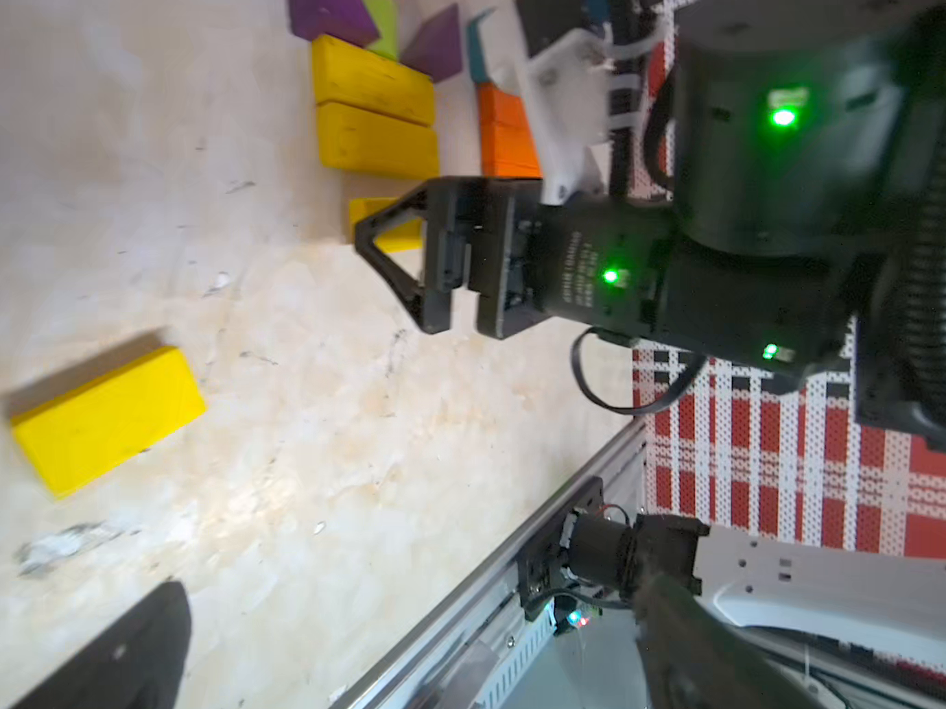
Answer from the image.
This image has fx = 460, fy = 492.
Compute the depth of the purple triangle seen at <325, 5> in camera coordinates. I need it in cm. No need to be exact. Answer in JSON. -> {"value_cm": 23}
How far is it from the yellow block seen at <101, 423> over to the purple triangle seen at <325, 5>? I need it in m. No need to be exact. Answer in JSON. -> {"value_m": 0.21}
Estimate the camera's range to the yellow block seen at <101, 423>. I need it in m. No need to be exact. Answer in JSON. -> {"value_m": 0.18}
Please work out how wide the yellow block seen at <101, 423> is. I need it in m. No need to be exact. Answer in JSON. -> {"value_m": 0.03}
